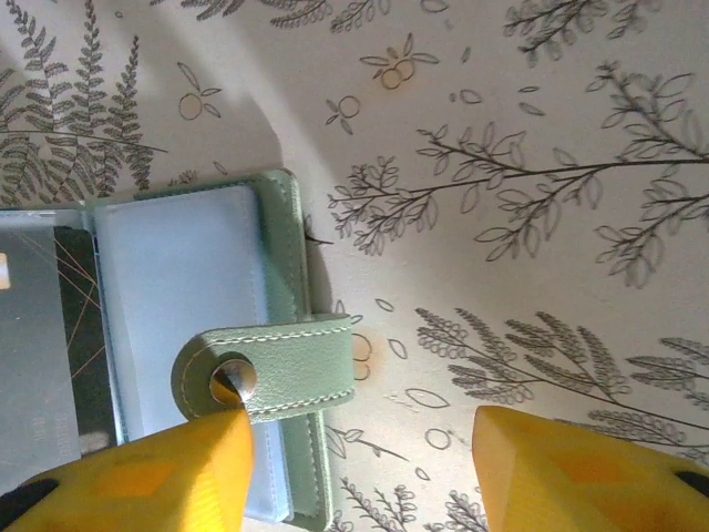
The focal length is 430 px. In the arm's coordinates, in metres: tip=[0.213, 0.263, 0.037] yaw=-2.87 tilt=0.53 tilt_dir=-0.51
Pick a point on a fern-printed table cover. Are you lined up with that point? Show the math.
Fern-printed table cover: pixel (499, 157)
Spot straight below the gripper: (397, 390)
Gap right in the image ≈ 0.026 m
Gap up in the image ≈ 0.060 m
Image right, in the arm's axes = (cos(yaw), sin(yaw)) = (cos(-2.87), sin(-2.87)) = (-0.963, -0.268)
Image up, in the arm's axes = (-sin(yaw), cos(yaw)) = (0.268, -0.963)
Move = gap right · image right + gap up · image up = 0.026 · (-0.963, -0.268) + 0.060 · (0.268, -0.963) = (-0.009, -0.065) m
Target = tip + move = (0.213, 0.263) + (-0.009, -0.065) = (0.204, 0.198) m
Length of the move = √((-0.009)² + (-0.065)²) = 0.066 m
Lined up (within 0.02 m)? 0.066 ≥ 0.02, so no
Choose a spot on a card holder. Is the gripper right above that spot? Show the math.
Card holder: pixel (299, 354)
Spot straight below the gripper: (397, 390)
Gap right in the image ≈ -0.018 m
Gap up in the image ≈ 0.014 m
Image right, in the arm's axes = (cos(yaw), sin(yaw)) = (cos(-2.87), sin(-2.87)) = (-0.963, -0.268)
Image up, in the arm's axes = (-sin(yaw), cos(yaw)) = (0.268, -0.963)
Move = gap right · image right + gap up · image up = -0.018 · (-0.963, -0.268) + 0.014 · (0.268, -0.963) = (0.021, -0.009) m
Target = tip + move = (0.213, 0.263) + (0.021, -0.009) = (0.234, 0.254) m
Length of the move = √(0.021² + (-0.009)²) = 0.023 m
Lined up (within 0.02 m)? 0.023 ≥ 0.02, so no
